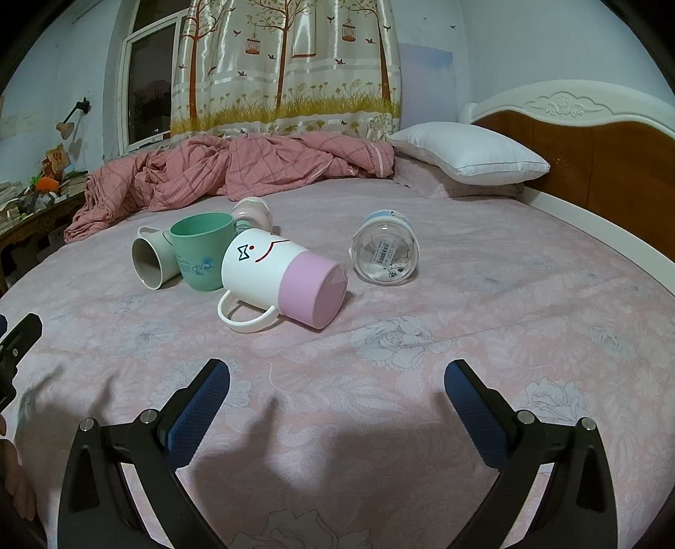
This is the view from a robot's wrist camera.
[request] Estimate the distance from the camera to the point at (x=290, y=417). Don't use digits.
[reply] Five inches
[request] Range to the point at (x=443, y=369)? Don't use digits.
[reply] Seven inches
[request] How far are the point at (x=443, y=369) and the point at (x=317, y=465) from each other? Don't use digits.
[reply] Four inches
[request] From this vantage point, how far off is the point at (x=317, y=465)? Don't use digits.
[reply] Four inches
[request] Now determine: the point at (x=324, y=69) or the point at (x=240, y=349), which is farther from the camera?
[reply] The point at (x=324, y=69)
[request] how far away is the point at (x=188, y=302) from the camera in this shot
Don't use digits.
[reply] Eleven inches
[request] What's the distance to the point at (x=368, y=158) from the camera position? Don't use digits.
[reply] Thirty-eight inches
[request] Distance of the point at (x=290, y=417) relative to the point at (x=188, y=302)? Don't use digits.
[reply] Eight inches
